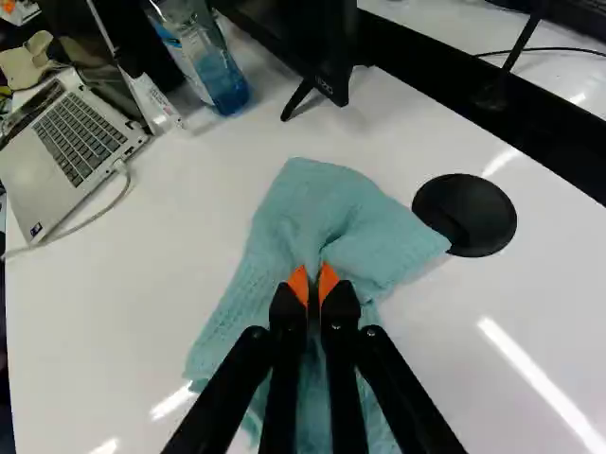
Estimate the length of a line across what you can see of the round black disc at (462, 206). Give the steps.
Real size ~ 8.9 cm
Opposite edges: (437, 177), (500, 250)
Size in the image = sqrt((500 - 437)**2 + (250 - 177)**2) = 96 px
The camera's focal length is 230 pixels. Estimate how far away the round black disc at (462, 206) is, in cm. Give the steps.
Depth = focal length * real size / size in the image = 230 * 8.9 / 96 = 21.3 cm
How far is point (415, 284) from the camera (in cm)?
19.8
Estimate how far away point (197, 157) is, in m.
0.312
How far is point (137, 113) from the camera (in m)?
0.326
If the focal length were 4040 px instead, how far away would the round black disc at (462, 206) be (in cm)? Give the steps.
Depth = focal length * real size / size in the image = 4040 * 8.9 / 96 = 374.5 cm
